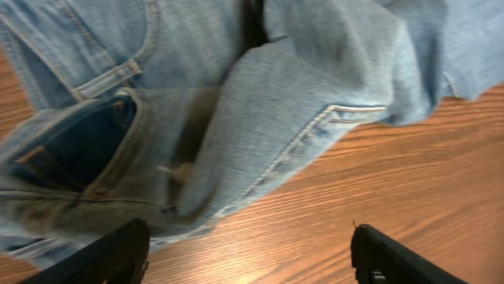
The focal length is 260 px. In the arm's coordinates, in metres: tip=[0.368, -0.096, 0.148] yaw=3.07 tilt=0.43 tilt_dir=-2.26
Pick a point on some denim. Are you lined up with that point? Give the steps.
Denim: at (244, 80)
Where the gripper would land: (240, 215)
Error right in the image: about 0.002 m
Error up in the image: about 0.058 m
Image right, in the arm's axes = (cos(yaw), sin(yaw)) = (cos(3.07), sin(3.07)) = (-0.997, 0.072)
Image up, in the arm's axes = (-sin(yaw), cos(yaw)) = (-0.072, -0.997)
Move = error right * image right + error up * image up = 0.002 * (-0.997, 0.072) + 0.058 * (-0.072, -0.997) = (-0.006, -0.058) m
Target = tip + move = (0.368, -0.096) + (-0.006, -0.058) = (0.362, -0.154) m
Length of the move = sqrt((-0.006)^2 + (-0.058)^2) = 0.058 m
Lined up (within 0.02 m)? 0.058 >= 0.02, so no
